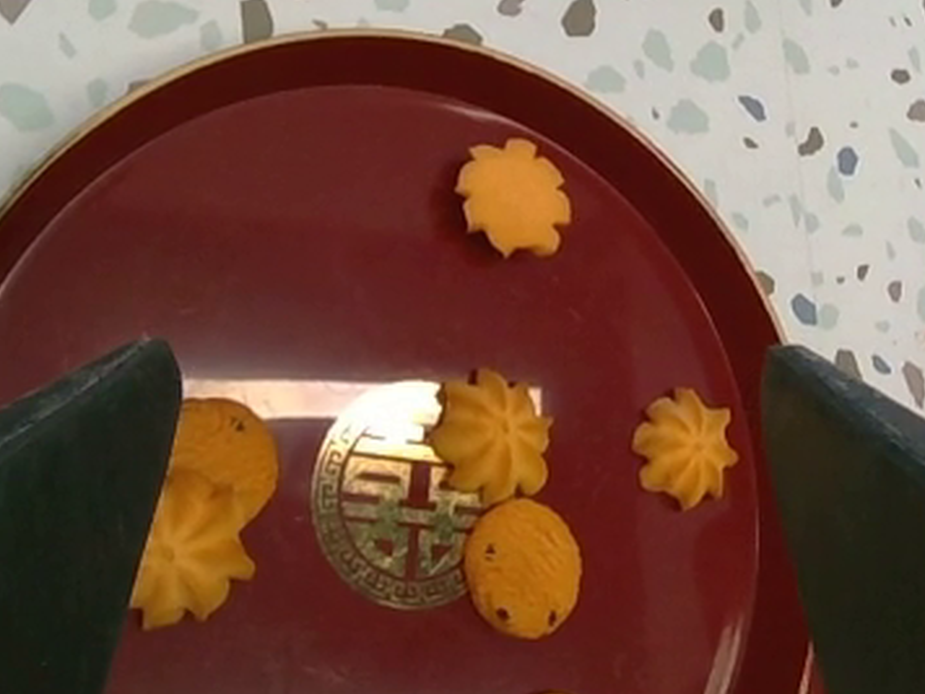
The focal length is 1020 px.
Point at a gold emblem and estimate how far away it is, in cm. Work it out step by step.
Location: (388, 513)
Endpoints: (353, 402), (430, 606)
Size in pixels = sqrt((430 - 353)**2 + (606 - 402)**2) = 218 px
Actual size ~ 6.8 cm
Depth = focal length * actual size / size in pixels = 1020 * 6.8 / 218 = 31.8 cm
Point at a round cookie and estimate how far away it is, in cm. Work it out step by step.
Location: (520, 560)
Endpoints: (477, 523), (567, 613)
Size in pixels = sqrt((567 - 477)**2 + (613 - 523)**2) = 127 px
Actual size ~ 4.3 cm
Depth = focal length * actual size / size in pixels = 1020 * 4.3 / 127 = 34.5 cm
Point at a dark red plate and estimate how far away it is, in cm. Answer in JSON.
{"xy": [255, 214], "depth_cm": 32.7}
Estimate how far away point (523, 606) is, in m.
0.325
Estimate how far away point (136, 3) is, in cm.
33.1
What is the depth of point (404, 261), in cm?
34.8
